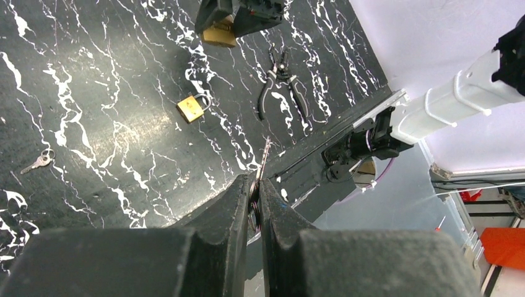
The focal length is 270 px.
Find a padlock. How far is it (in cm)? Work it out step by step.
Location: (188, 106)
Endpoints: (189, 96), (201, 116)
Size in pixels = sqrt((201 - 189)^2 + (116 - 96)^2) = 23 px
Actual size: about 3.7 cm
Distance = focal length * actual size / size in pixels = 270 * 3.7 / 23 = 43.4 cm
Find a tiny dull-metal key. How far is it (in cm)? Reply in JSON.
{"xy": [46, 157], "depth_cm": 34.9}
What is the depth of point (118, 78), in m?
0.409
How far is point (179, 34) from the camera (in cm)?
46.9
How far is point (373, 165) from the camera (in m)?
0.654
